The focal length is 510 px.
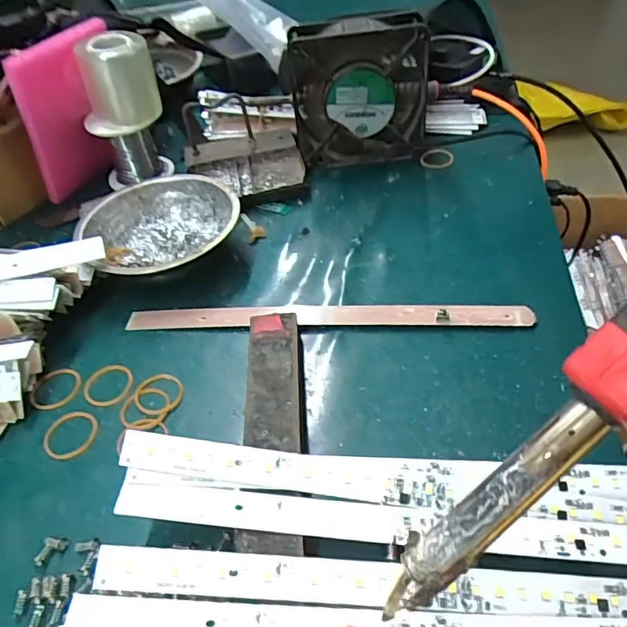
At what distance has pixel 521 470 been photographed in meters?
0.17

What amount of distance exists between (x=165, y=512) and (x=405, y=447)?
0.13 metres

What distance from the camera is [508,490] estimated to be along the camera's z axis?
6.73 inches

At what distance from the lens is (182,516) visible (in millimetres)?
245

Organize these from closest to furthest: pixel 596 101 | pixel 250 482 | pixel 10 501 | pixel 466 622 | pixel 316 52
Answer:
1. pixel 466 622
2. pixel 250 482
3. pixel 10 501
4. pixel 316 52
5. pixel 596 101

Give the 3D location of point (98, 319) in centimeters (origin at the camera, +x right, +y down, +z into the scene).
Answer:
(-16.3, 0.5, 38.6)

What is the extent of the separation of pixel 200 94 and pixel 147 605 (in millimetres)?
487

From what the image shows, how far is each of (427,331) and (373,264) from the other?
0.08 meters

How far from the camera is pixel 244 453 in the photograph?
0.26 metres

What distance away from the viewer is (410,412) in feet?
0.99

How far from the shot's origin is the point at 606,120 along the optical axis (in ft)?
5.70

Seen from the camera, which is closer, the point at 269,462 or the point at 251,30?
the point at 269,462

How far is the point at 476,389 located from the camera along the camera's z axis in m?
0.31

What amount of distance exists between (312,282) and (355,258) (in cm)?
4.1

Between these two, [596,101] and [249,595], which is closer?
[249,595]

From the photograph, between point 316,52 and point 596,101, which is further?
point 596,101

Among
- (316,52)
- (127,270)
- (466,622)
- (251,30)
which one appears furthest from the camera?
(251,30)

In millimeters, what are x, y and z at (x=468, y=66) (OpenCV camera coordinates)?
(171, -271, 559)

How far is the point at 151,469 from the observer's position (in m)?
0.26

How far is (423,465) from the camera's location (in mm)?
260

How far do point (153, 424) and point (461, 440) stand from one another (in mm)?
184

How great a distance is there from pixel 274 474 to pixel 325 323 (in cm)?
12.5

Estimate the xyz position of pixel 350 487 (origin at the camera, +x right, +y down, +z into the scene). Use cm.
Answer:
(1.8, 8.7, 25.3)
